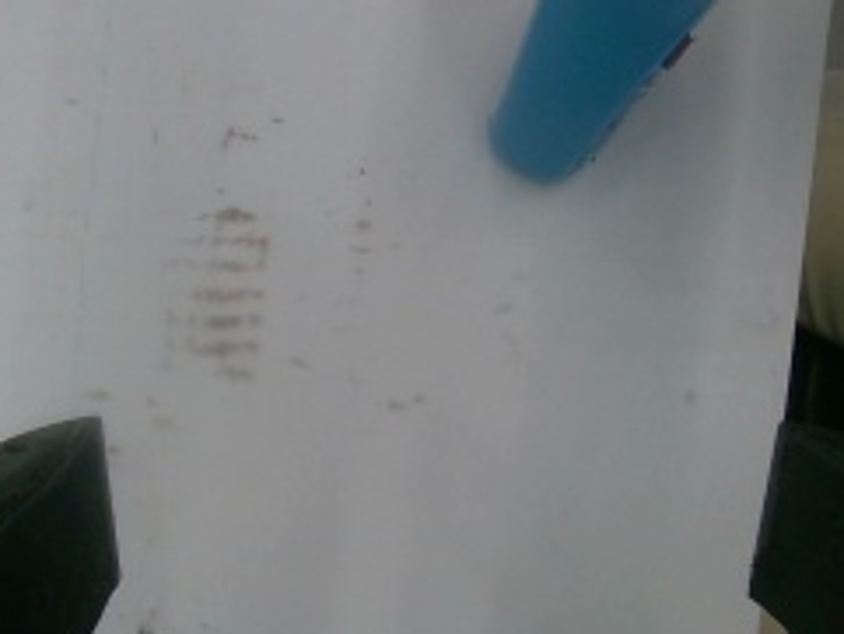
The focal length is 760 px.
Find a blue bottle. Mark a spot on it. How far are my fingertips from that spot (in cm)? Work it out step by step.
Where the fingertips would meet: pixel (422, 455), depth ≈ 11.4 cm
Blue bottle: pixel (611, 26), depth ≈ 19.7 cm
Forward = object depth - fingertip depth = 19.7 - 11.4 = 8.3 cm
Right of the fingertips ≈ 5.6 cm
Down from the fingertips ≈ -10.6 cm
Distance = sqrt(forward^2 + right^2 + down^2) = sqrt(8.3^2 + 5.6^2 + (-10.6)^2) = 14.6 cm
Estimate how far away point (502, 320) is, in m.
0.322
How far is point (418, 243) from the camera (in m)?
0.322
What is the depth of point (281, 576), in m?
0.327
